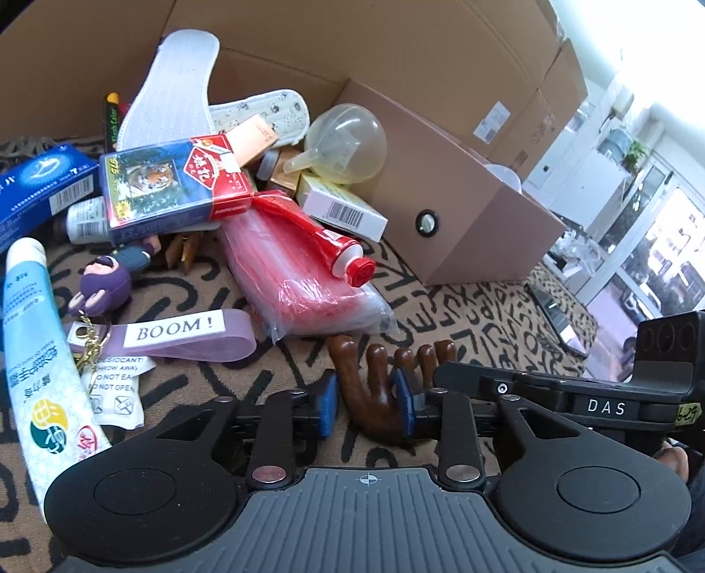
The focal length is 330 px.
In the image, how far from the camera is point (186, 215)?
0.527 feet

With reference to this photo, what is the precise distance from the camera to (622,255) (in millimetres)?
1898

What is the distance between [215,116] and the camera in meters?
0.218

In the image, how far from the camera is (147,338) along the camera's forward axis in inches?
4.84

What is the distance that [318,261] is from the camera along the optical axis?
180 mm

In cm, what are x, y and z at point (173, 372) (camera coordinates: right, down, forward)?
(-8.7, 3.3, 12.9)

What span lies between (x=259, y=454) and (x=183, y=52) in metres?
0.314

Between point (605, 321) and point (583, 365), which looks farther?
point (605, 321)

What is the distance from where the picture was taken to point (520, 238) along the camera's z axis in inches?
13.56

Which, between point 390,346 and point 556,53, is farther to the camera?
point 556,53

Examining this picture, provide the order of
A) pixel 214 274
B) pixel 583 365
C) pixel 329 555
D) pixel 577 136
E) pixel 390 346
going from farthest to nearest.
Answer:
pixel 577 136
pixel 583 365
pixel 390 346
pixel 214 274
pixel 329 555

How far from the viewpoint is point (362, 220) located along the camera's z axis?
0.812 feet

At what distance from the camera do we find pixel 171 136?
0.179m

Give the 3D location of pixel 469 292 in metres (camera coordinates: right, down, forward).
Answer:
(0.114, -0.008, 0.349)

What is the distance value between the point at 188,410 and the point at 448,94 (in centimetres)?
56.1

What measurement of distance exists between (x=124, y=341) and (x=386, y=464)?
137 millimetres

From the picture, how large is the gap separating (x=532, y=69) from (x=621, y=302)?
2.428 meters

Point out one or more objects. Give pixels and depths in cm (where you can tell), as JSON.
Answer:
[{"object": "blue tube", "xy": [31, 353]}, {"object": "barcoded white box", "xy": [344, 212], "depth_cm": 24.1}, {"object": "plastic bag", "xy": [309, 265], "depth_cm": 17.4}, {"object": "purple keychain", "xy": [104, 287], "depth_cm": 11.7}, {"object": "tiger-print box", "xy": [172, 194], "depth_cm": 15.5}, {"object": "patterned mat", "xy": [441, 309], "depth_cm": 28.8}]
